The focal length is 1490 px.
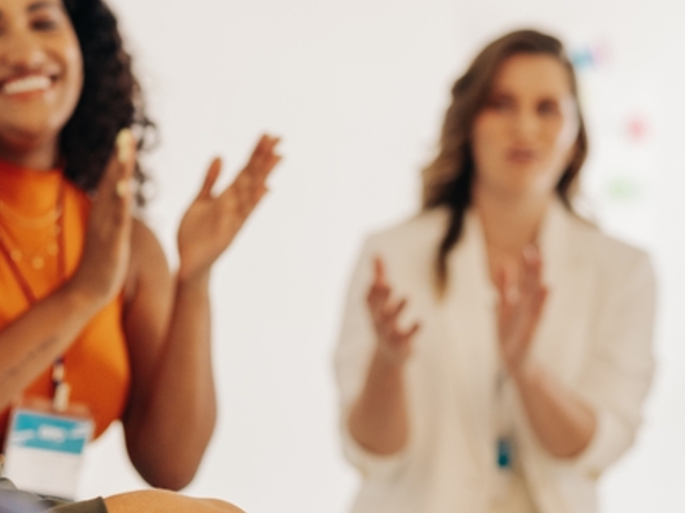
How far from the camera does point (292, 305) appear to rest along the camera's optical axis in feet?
14.7

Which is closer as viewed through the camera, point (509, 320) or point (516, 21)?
point (509, 320)

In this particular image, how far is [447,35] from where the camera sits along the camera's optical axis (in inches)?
194

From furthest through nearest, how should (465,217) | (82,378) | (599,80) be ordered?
1. (599,80)
2. (465,217)
3. (82,378)

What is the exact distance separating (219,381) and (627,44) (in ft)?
7.54

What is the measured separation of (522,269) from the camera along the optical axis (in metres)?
3.27

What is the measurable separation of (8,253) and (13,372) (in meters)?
0.27

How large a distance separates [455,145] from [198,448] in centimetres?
103

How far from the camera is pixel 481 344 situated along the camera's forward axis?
10.3 feet

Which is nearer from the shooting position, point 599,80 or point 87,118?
point 87,118

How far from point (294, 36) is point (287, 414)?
1.13 meters

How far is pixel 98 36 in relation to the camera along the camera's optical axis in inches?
110

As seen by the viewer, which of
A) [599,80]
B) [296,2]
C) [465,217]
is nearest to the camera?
[465,217]

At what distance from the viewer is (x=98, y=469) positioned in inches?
152

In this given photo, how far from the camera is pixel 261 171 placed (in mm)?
2597

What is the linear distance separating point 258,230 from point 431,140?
2.67 ft

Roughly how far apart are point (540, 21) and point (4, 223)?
3.04 m

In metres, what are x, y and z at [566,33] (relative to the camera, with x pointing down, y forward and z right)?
(-0.80, 5.34, 0.80)

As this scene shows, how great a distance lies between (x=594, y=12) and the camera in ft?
17.9

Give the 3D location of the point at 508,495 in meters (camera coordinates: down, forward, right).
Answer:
(0.49, 3.08, 0.33)

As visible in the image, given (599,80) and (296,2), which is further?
(599,80)

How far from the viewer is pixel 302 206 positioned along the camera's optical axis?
4498 mm

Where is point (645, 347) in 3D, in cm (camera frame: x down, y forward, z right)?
(19, 323, 64)
